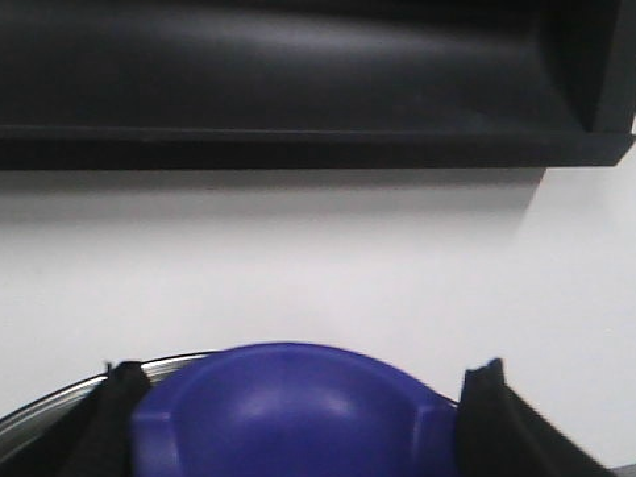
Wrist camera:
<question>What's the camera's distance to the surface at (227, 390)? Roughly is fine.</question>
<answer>11 cm</answer>
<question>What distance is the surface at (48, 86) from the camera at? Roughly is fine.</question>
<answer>33 cm</answer>
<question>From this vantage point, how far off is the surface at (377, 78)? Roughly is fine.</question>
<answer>39 cm</answer>
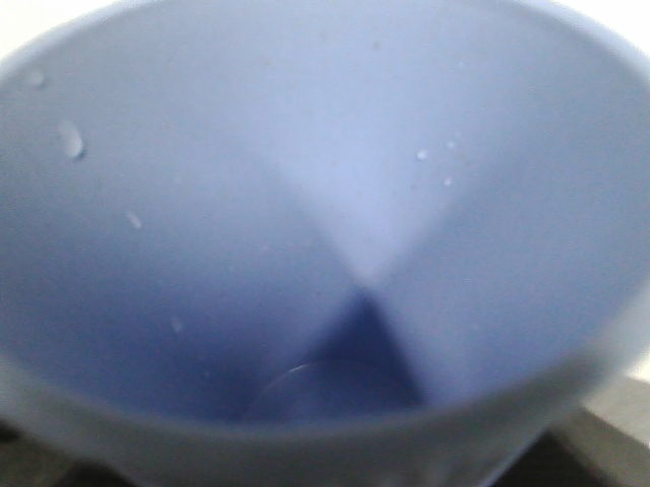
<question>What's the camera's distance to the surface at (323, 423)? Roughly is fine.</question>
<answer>10 cm</answer>
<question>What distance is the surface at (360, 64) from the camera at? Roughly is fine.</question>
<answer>8 cm</answer>
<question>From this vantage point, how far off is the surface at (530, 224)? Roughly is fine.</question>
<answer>7 cm</answer>
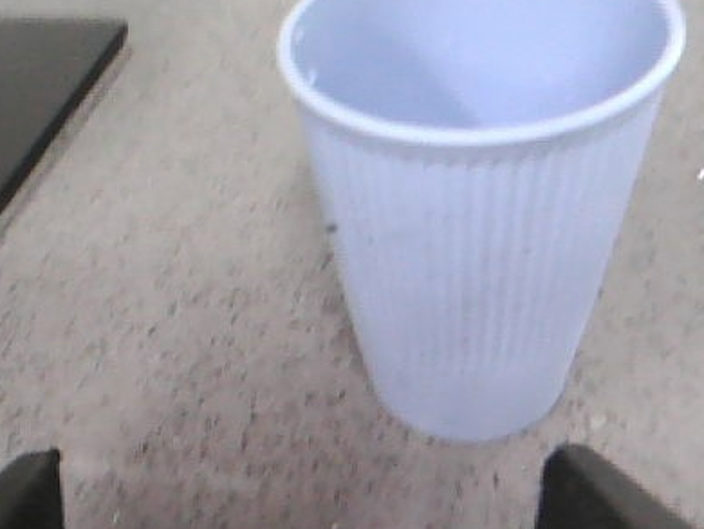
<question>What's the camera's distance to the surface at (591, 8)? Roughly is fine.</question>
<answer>20 cm</answer>
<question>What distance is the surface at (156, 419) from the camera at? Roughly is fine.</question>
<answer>25 cm</answer>
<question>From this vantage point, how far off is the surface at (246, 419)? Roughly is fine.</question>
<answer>25 cm</answer>
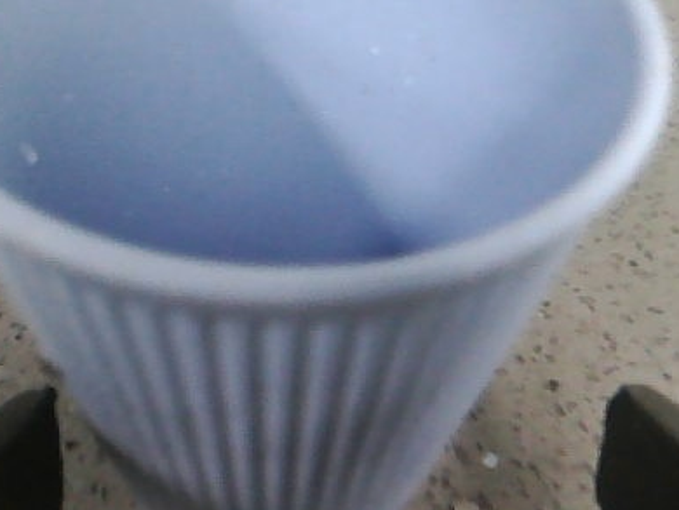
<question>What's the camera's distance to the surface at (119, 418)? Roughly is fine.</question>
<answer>10 cm</answer>
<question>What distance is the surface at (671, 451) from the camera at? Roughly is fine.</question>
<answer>10 cm</answer>
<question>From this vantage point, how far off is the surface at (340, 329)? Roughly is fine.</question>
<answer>7 cm</answer>
